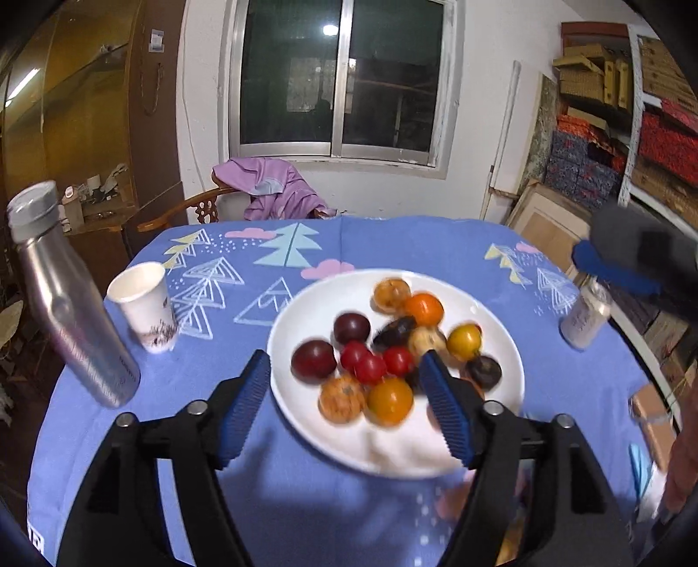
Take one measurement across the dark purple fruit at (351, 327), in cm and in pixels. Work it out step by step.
Physical size: about 3.6 cm
Edges: (333, 330), (370, 325)
Size in the image = sqrt((370 - 333)^2 + (330 - 325)^2) = 37 px
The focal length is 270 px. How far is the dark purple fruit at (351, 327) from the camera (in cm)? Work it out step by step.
Distance = focal length * physical size / size in the image = 270 * 3.6 / 37 = 26.3 cm
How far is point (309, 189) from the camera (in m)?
0.926
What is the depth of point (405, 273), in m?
0.346
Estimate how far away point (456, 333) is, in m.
0.240
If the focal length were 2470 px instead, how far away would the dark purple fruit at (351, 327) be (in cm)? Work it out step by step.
Distance = focal length * physical size / size in the image = 2470 * 3.6 / 37 = 240.3 cm
